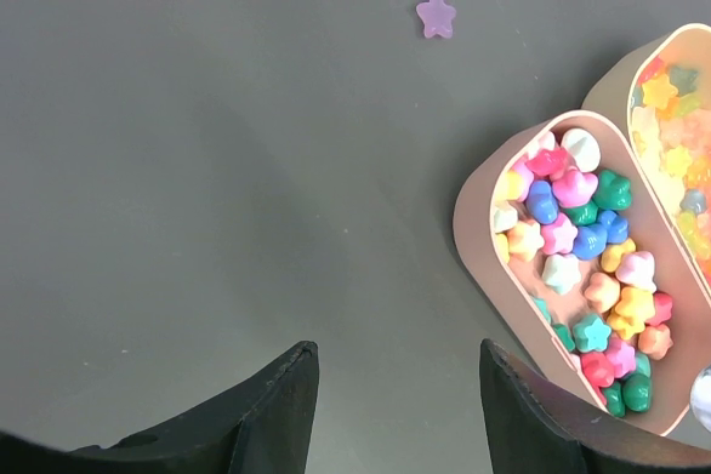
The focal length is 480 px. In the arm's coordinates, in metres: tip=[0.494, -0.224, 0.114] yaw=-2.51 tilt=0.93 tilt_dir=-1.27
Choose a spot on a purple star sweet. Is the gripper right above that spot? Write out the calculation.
Purple star sweet: pixel (432, 18)
Spot straight below the gripper: (326, 329)
Gap right in the picture ≈ 0.054 m
Gap up in the picture ≈ 0.160 m
Picture right, in the arm's axes = (cos(yaw), sin(yaw)) = (cos(-2.51), sin(-2.51)) = (-0.807, -0.590)
Picture up, in the arm's axes = (-sin(yaw), cos(yaw)) = (0.590, -0.807)
Move = gap right · picture right + gap up · picture up = 0.054 · (-0.807, -0.590) + 0.160 · (0.590, -0.807) = (0.051, -0.161) m
Goal = tip + move = (0.494, -0.224) + (0.051, -0.161) = (0.545, -0.385) m
Distance to move = √(0.051² + (-0.161)²) = 0.169 m
Lined up (within 0.02 m)? 0.169 ≥ 0.02, so no
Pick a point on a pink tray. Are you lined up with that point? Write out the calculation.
Pink tray: pixel (511, 284)
Spot straight below the gripper: (326, 329)
Gap right in the picture ≈ 0.080 m
Gap up in the picture ≈ 0.022 m
Picture right, in the arm's axes = (cos(yaw), sin(yaw)) = (cos(-2.51), sin(-2.51)) = (-0.807, -0.590)
Picture up, in the arm's axes = (-sin(yaw), cos(yaw)) = (0.590, -0.807)
Move = gap right · picture right + gap up · picture up = 0.080 · (-0.807, -0.590) + 0.022 · (0.590, -0.807) = (-0.052, -0.065) m
Goal = tip + move = (0.494, -0.224) + (-0.052, -0.065) = (0.442, -0.289) m
Distance to move = √((-0.052)² + (-0.065)²) = 0.083 m
Lined up (within 0.02 m)? 0.083 ≥ 0.02, so no
